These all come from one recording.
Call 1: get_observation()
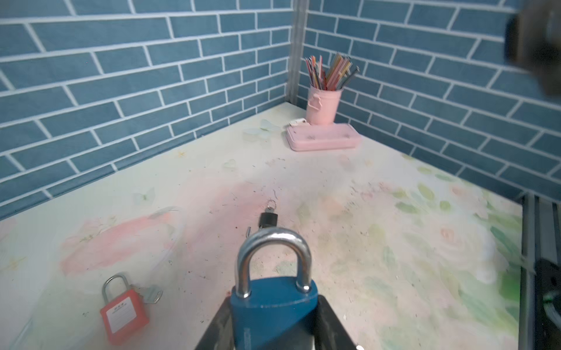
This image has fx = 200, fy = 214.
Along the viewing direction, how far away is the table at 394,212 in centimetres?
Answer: The depth of the table at 394,212 is 41.1cm.
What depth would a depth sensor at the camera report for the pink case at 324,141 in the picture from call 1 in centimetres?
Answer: Looking through the camera, the pink case at 324,141 in the picture from call 1 is about 53.6cm away.
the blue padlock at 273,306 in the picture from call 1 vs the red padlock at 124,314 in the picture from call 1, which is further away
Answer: Between the blue padlock at 273,306 in the picture from call 1 and the red padlock at 124,314 in the picture from call 1, the object deeper in the scene is the red padlock.
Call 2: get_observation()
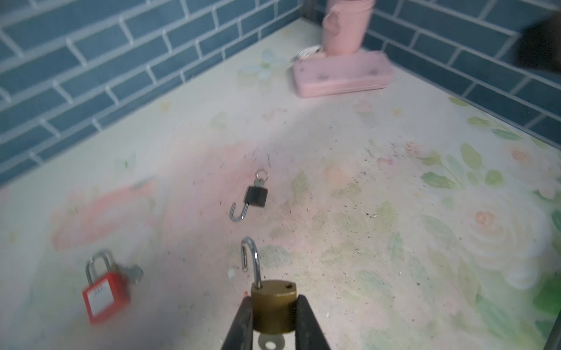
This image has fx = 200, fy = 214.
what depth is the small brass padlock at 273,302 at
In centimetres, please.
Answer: From where the picture was taken, the small brass padlock at 273,302 is about 8.5cm away.
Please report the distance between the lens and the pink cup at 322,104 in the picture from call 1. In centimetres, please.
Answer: The pink cup at 322,104 in the picture from call 1 lies at roughly 56.3cm from the camera.
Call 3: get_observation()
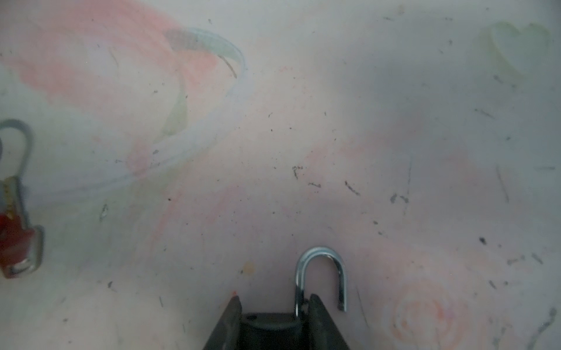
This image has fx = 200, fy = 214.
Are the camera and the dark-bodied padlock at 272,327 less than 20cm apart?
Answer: yes
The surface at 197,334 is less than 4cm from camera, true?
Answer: no
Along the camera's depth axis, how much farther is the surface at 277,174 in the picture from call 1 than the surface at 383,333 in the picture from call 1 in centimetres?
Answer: The depth gap between the surface at 383,333 in the picture from call 1 and the farther surface at 277,174 in the picture from call 1 is 20.8cm.
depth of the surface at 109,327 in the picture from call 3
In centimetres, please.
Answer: The surface at 109,327 in the picture from call 3 has a depth from the camera of 10.1cm.
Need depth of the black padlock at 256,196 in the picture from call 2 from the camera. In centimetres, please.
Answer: The depth of the black padlock at 256,196 in the picture from call 2 is 31.5cm.
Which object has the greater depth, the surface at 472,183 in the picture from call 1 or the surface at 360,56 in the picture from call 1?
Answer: Between the surface at 472,183 in the picture from call 1 and the surface at 360,56 in the picture from call 1, the object deeper in the scene is the surface at 360,56 in the picture from call 1.
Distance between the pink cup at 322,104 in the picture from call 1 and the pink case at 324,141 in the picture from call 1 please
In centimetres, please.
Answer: The vector from the pink cup at 322,104 in the picture from call 1 to the pink case at 324,141 in the picture from call 1 has a length of 10.9cm.
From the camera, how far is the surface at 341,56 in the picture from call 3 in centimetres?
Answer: The photo places the surface at 341,56 in the picture from call 3 at a depth of 11.7cm.
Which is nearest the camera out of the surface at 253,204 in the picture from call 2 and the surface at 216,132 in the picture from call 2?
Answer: In the depth comparison of the surface at 253,204 in the picture from call 2 and the surface at 216,132 in the picture from call 2, the closer one is the surface at 253,204 in the picture from call 2.
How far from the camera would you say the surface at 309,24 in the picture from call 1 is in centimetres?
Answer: Looking through the camera, the surface at 309,24 in the picture from call 1 is about 64.3cm away.
